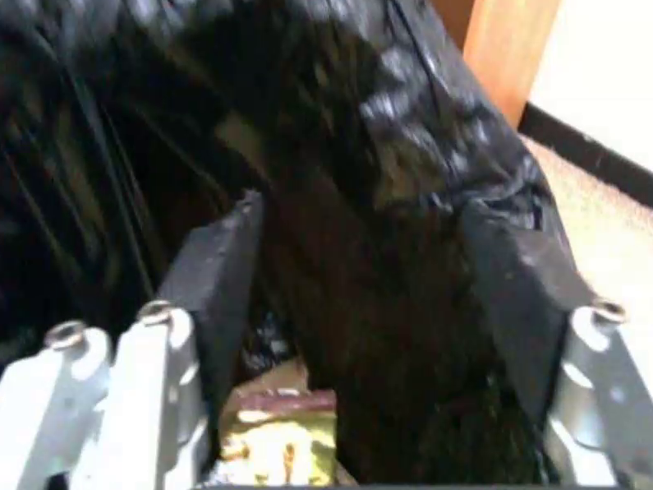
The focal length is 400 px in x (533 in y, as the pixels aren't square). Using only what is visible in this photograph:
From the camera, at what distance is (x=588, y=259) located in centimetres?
61.2

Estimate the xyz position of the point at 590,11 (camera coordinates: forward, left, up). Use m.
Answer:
(0.648, -0.441, 0.293)

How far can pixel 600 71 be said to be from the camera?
2.196 feet

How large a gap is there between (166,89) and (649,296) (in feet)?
2.267

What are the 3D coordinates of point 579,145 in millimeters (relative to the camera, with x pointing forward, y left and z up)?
(728, -469, 139)

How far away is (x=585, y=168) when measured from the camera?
0.736 metres

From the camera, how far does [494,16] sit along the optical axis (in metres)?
0.498

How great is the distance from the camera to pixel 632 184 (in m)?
0.690

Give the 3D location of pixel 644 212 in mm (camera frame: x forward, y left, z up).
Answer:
(683, -552, 42)

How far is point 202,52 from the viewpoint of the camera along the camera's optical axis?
0.459 feet

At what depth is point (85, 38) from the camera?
0.131 metres

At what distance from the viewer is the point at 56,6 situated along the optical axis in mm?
131

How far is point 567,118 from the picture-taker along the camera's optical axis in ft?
2.395
